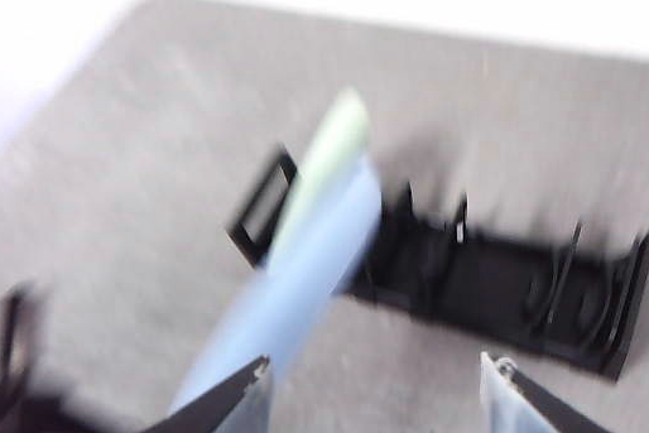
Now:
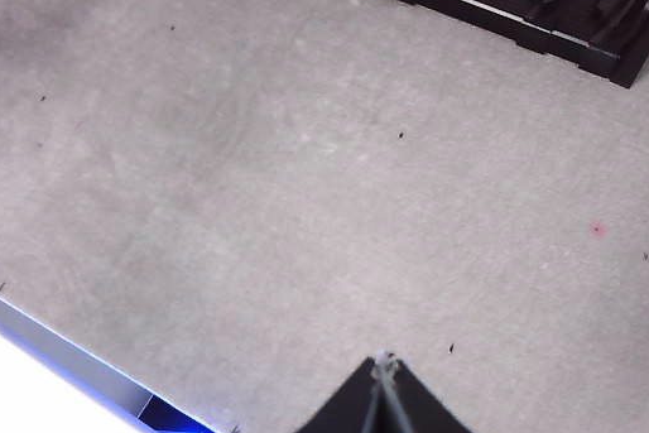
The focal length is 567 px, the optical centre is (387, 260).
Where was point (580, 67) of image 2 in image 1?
[572, 365]
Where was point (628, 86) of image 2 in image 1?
[614, 382]
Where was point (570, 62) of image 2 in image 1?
[563, 361]
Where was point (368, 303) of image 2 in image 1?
out of view
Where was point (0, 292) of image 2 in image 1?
out of view
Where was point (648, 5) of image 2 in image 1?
[612, 336]
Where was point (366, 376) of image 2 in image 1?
on the gripper
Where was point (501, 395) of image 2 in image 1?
out of view
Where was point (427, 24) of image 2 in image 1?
[444, 339]
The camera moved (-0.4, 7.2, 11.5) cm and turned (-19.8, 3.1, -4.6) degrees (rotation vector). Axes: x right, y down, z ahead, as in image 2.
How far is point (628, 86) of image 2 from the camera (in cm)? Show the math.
Match in image 1: (614, 382)
Lens distortion: small
Without the rotation = (614, 382) rotated by (19.8, -3.1, 4.6) degrees = (573, 199)
Parallax in y = 199 - 86 = 113 px
Pixels from centre = 199 - 260 = -61 px
Depth = (focal length * move down - pixels from centre * move ahead) / parallax = (567 * 7.2 - (-61) * 11.5) / 113 = (4082.4 - (-701.5)) / 113 = 4783.9 / 113 = 42.3 cm
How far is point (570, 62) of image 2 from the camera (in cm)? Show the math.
Match in image 1: (563, 361)
Lens distortion: small
Without the rotation = (563, 361) rotated by (19.8, -3.1, 4.6) degrees = (528, 176)
Parallax in y = 176 - 62 = 114 px
Pixels from centre = 176 - 260 = -84 px
Depth = (focal length * move down - pixels from centre * move ahead) / parallax = (567 * 7.2 - (-84) * 11.5) / 114 = (4082.4 - (-966)) / 114 = 5048.4 / 114 = 44.3 cm
